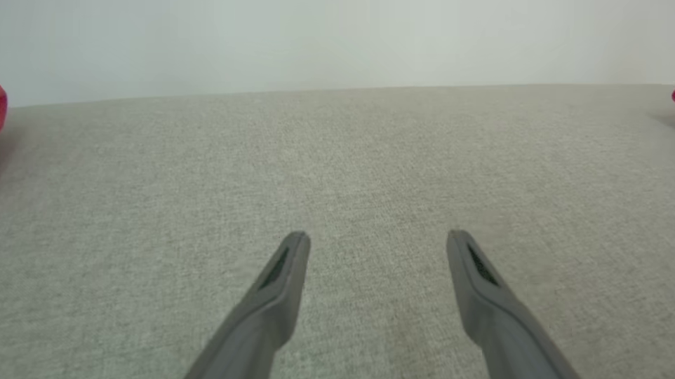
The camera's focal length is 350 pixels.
Could you estimate how far point [171, 377] is from the camera? [m] Leave out the unit.
=> 0.113
Find the distance between point [168, 75] and the camera. [m] Leave out the unit.
=> 0.465
Checking: how far is point [84, 324] from my camera right now? [m] Leave out the unit.
=> 0.128
Find the distance between point [13, 92] and the camera. [m] Leave out the unit.
=> 0.437
Roughly how far is point [84, 324] from point [622, 24] in the actual scene? [m] Leave out the unit.
=> 0.831
How far away does point [537, 219] sit from the point where this was shot? [m] Leave out the unit.
=> 0.170
